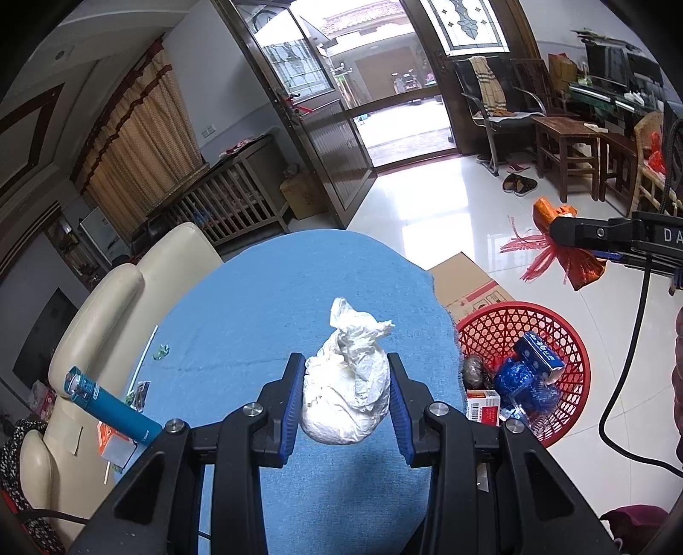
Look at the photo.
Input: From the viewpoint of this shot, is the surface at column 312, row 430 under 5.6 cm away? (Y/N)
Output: N
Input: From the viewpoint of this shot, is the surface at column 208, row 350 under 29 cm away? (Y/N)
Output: N
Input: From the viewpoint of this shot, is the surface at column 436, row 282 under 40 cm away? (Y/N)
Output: N
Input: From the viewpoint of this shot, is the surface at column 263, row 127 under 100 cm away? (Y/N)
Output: N
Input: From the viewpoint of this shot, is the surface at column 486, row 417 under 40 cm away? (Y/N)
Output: Y
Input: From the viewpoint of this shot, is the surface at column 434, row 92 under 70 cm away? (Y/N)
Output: N
